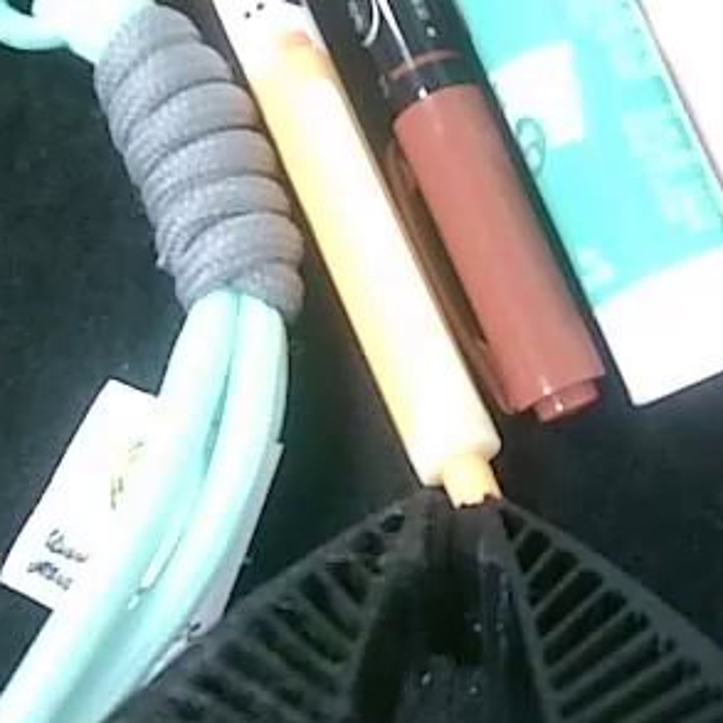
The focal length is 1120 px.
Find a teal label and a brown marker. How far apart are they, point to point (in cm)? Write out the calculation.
Teal label: pixel (561, 35), depth ≈ 12.7 cm
Brown marker: pixel (546, 368), depth ≈ 13.1 cm
Offset in the image plane ≈ 3.8 cm
Depth offset = 13.1 - 12.7 = 0.4 cm
Total distance = √(offset in the image plane² + depth offset²) = √(3.8² + 0.4²) = 3.8 cm
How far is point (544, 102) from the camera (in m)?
0.128
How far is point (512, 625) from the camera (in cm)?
11.1
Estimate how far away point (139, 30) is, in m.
0.135
